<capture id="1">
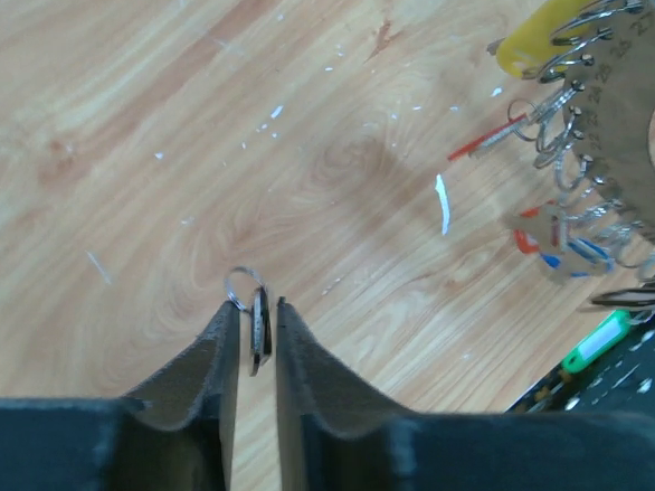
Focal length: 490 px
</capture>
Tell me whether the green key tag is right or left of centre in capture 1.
right
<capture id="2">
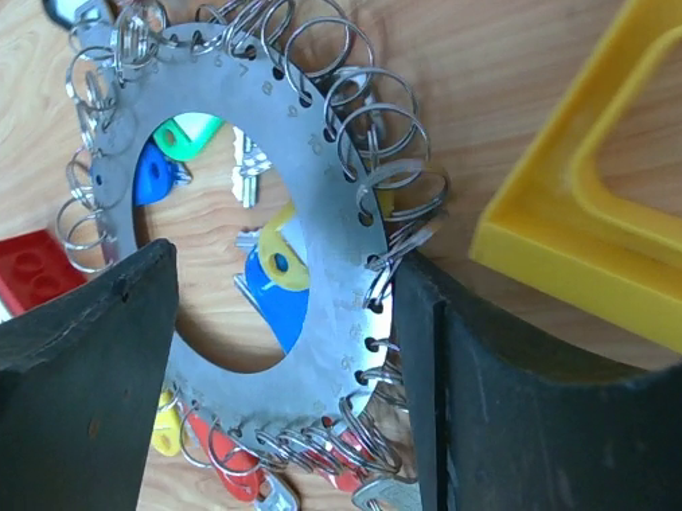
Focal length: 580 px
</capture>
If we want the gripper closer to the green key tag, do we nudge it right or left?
left
